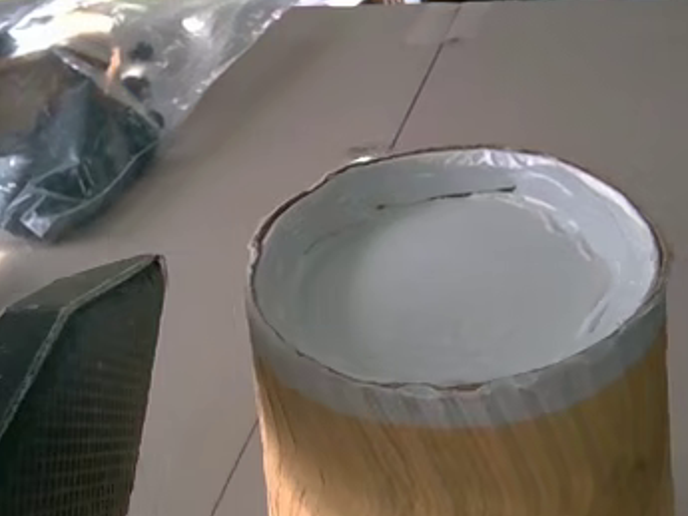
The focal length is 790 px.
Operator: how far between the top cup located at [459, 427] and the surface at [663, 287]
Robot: Roughly 1.1 inches
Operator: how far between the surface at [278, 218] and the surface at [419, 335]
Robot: Roughly 1.2 inches
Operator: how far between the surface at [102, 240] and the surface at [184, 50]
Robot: Roughly 8.2 inches
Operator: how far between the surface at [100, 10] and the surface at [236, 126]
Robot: Roughly 5.8 inches
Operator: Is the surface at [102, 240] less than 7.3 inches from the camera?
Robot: No
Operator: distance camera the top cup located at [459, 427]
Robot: Roughly 3.3 inches
